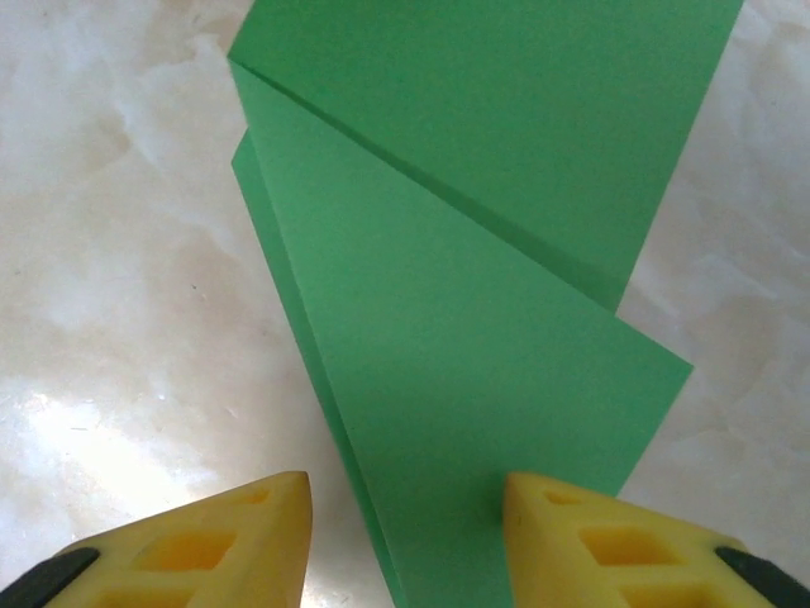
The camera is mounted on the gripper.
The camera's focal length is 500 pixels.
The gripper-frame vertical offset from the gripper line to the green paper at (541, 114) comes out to 63 millimeters up.
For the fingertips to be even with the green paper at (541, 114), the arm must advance 51 millimeters.
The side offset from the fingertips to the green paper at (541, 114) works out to 30 millimeters to the right.
